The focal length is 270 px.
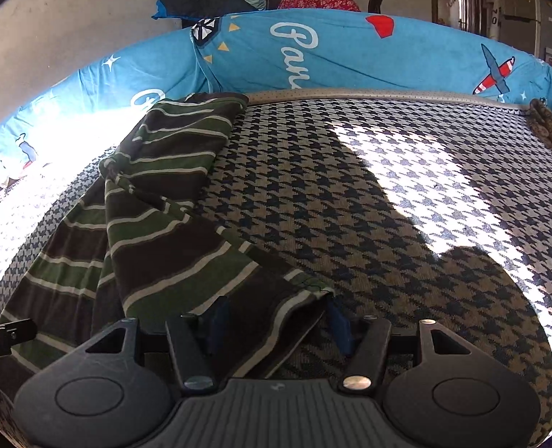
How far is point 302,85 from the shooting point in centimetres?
44.4

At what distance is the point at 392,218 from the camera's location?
0.645ft

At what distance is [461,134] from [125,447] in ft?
1.422

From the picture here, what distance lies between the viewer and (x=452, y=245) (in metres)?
0.168

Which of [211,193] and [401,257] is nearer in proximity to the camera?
[401,257]

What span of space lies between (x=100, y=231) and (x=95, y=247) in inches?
0.90

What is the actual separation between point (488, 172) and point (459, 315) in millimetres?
207

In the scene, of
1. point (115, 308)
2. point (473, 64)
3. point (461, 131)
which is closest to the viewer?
point (115, 308)

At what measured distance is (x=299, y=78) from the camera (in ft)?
1.440

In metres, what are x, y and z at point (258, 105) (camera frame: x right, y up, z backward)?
(-0.029, 0.195, -0.412)

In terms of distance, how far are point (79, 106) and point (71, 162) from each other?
5.83 inches

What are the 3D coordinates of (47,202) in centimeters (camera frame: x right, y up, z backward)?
(-35.5, 4.0, -30.4)

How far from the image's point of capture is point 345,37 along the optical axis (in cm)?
40.4

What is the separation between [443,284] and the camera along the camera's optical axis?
145mm

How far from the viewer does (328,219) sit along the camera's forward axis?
8.08 inches

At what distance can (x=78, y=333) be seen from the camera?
0.136 metres

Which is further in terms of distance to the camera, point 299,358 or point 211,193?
point 211,193

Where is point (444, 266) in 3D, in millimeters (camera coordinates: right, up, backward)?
(114, -27, -155)

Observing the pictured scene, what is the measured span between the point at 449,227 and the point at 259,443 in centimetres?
20.5

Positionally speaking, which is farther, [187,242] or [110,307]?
[187,242]

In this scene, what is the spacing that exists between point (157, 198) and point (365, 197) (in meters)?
0.187

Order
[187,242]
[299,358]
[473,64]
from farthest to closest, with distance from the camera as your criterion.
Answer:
[473,64] → [187,242] → [299,358]

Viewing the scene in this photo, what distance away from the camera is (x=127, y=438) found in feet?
0.107
